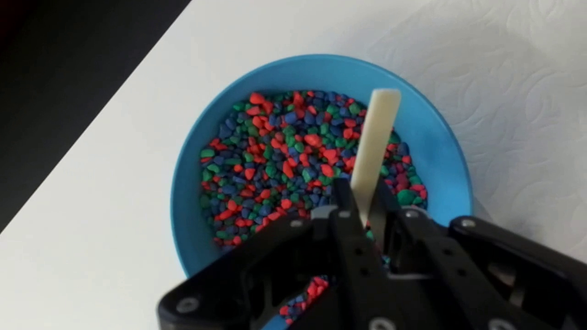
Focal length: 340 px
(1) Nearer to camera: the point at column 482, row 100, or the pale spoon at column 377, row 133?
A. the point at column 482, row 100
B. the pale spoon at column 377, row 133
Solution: B. the pale spoon at column 377, row 133
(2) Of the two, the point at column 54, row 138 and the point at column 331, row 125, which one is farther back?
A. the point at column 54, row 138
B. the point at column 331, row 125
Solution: A. the point at column 54, row 138
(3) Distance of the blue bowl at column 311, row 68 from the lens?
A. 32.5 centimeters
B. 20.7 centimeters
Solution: B. 20.7 centimeters
